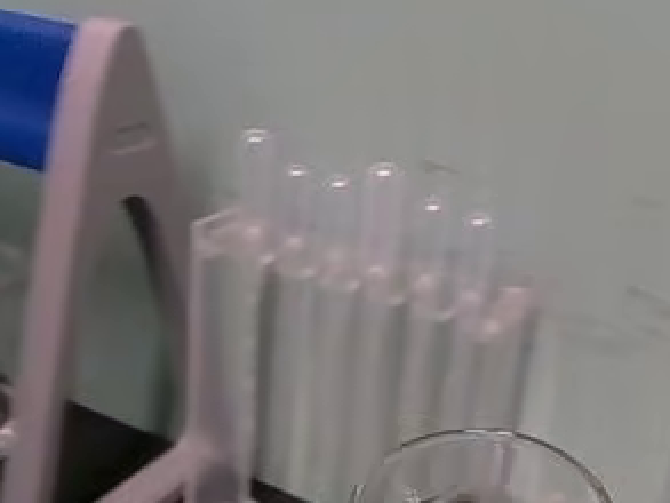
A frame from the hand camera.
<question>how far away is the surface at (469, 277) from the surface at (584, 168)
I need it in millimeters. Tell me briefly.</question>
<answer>73mm or so.</answer>
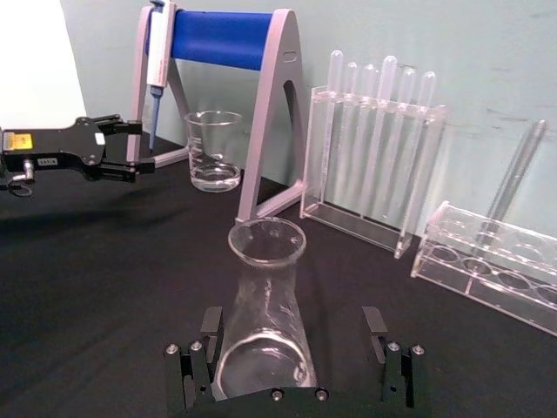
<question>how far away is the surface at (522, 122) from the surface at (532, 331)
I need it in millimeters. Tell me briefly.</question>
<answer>217mm or so.</answer>
